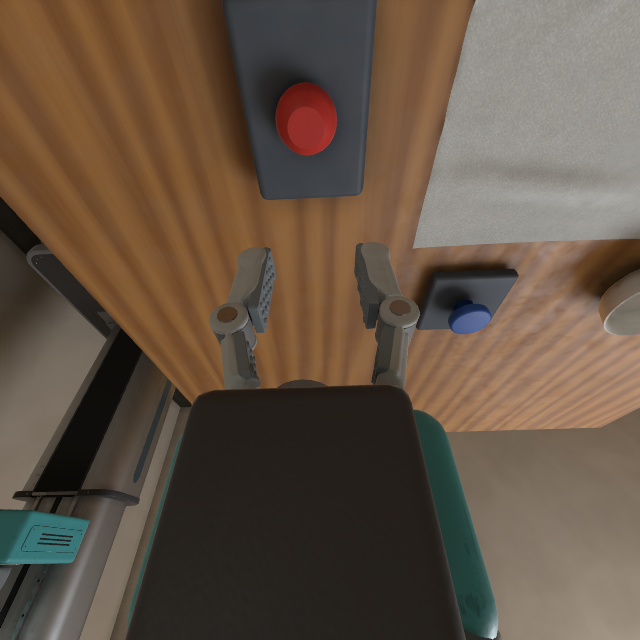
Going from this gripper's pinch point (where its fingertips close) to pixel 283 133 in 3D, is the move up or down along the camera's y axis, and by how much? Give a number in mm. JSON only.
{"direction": "up", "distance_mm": 136}

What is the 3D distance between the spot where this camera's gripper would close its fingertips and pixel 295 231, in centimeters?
27.8

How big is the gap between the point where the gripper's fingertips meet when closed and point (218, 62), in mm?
256

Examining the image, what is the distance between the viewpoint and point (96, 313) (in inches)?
47.14

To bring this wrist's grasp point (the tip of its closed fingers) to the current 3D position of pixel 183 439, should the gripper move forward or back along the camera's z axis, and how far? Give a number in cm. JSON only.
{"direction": "back", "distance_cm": 8.1}

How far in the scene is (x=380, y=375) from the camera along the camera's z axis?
8.3cm

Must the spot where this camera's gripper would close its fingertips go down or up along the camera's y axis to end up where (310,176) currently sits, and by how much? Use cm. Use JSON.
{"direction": "up", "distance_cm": 12.5}

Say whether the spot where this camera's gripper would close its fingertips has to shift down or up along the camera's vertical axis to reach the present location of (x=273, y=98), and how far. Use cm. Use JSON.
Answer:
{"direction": "up", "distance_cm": 16.6}

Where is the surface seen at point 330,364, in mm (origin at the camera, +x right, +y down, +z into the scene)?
(23, 98, 636)

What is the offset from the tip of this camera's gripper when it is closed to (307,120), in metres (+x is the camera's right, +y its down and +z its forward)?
(-0.008, -0.140, 0.112)

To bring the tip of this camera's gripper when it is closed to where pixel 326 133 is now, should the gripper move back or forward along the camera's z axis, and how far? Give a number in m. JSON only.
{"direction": "forward", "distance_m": 0.120}

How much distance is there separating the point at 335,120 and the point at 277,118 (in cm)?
4.8

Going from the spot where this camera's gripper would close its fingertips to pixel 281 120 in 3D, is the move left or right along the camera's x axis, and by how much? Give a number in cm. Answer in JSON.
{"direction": "left", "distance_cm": 2.9}

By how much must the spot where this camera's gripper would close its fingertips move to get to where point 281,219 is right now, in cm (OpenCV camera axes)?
(-4.6, -10.8, 24.6)

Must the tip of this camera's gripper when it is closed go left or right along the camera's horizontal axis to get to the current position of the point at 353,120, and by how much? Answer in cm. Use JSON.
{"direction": "right", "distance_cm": 3.2}

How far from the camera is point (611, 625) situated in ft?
5.375

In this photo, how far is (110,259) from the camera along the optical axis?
1.338 ft

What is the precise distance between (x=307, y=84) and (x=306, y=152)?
0.151 feet

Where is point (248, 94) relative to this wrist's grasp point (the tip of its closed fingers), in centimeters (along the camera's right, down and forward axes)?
(-5.7, -16.7, 12.0)

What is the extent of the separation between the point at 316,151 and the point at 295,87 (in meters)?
0.046
